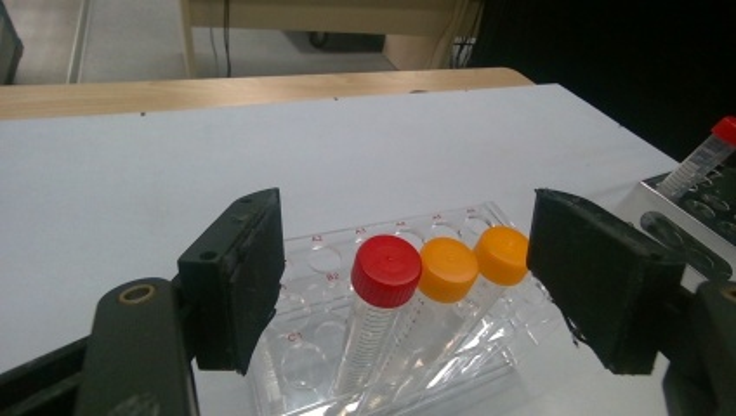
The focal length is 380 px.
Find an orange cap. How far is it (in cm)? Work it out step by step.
Position in the image: (448, 259)
Endpoints: (447, 302), (450, 238)
Size in pixels = sqrt((450 - 447)^2 + (302 - 238)^2) = 64 px
Actual size: about 2.2 cm
Depth = focal length * actual size / size in pixels = 380 * 2.2 / 64 = 13.1 cm
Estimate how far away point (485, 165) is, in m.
0.396
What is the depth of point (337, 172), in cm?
34.3
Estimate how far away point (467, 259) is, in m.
0.128
